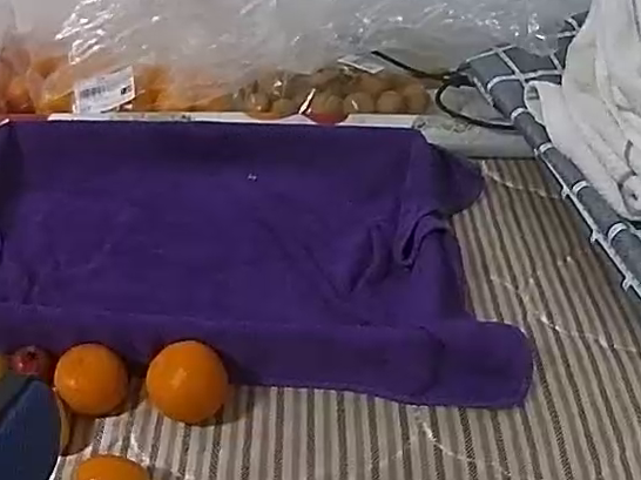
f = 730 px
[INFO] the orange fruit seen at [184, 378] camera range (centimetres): 33.8
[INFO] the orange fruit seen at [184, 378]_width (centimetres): 4.1
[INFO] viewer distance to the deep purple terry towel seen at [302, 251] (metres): 0.456
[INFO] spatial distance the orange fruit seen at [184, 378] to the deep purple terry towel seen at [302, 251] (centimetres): 13.7
